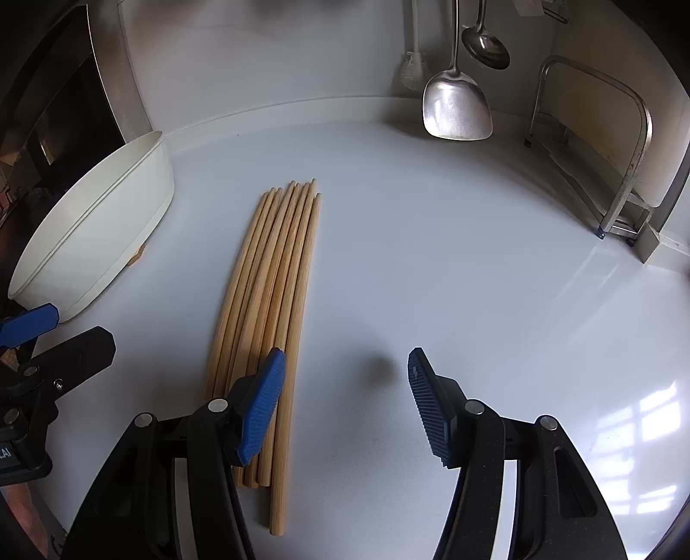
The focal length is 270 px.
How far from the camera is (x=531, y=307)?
143 mm

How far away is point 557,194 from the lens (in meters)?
0.217

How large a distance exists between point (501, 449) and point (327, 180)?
9.60 inches

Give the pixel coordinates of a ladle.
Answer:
[485, 45]

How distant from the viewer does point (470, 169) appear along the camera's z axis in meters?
0.241

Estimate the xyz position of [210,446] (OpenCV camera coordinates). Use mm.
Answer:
(-37, 42, 57)

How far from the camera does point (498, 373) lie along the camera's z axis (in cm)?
12.3

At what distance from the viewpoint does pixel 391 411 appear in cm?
11.9

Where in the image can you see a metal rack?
[621,185]

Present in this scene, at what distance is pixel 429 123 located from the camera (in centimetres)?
26.2

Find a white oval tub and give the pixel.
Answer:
[99,224]

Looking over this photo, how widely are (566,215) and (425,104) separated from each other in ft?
0.672

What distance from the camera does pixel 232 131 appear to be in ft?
1.165

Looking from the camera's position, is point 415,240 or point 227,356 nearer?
point 227,356

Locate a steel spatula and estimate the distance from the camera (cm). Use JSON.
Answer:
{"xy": [457, 108], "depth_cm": 23.9}

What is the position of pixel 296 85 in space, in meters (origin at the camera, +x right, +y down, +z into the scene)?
(-0.074, -0.313, 0.303)

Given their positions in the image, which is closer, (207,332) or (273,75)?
(207,332)

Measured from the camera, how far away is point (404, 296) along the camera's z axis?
156 millimetres

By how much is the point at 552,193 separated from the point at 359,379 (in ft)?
0.962

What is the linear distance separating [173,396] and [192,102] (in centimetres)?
46.2

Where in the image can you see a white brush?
[414, 69]

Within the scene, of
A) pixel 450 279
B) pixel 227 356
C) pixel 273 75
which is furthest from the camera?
pixel 273 75
